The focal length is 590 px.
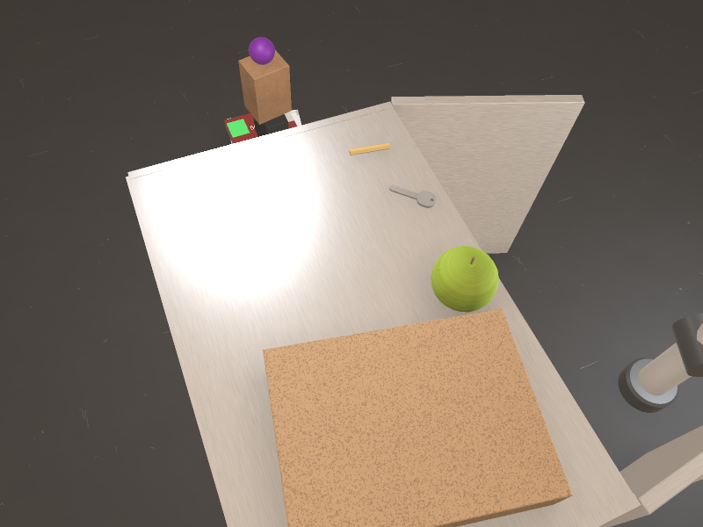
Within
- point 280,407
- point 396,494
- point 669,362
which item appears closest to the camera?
point 396,494

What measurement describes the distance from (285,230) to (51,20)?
1.01 metres

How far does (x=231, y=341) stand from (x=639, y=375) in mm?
641

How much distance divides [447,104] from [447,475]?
44.2 centimetres

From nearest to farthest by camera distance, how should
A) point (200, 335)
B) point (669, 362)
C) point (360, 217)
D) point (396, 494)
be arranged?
point (396, 494)
point (200, 335)
point (360, 217)
point (669, 362)

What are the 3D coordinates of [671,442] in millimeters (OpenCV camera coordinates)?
(416, 232, 767)

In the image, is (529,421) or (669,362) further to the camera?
(669,362)

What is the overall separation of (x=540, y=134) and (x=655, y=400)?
427 mm

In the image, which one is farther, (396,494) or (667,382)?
(667,382)

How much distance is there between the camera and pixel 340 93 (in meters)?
1.20

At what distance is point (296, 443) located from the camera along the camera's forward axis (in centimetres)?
45.1

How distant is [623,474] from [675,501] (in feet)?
0.44

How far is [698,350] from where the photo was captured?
73.8 centimetres

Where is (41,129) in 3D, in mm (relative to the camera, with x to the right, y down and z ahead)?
(-585, -253, 1115)

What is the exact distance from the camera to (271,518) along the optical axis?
0.46 meters

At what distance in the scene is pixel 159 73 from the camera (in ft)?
3.96

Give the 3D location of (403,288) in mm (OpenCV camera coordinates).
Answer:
(51, 24, 575)

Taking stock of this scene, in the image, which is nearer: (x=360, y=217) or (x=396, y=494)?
(x=396, y=494)

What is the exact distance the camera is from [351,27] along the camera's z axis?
1.31 m

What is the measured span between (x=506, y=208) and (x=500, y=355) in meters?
0.45

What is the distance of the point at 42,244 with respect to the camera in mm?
985

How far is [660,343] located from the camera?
94.7 centimetres

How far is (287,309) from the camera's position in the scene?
55.7 centimetres
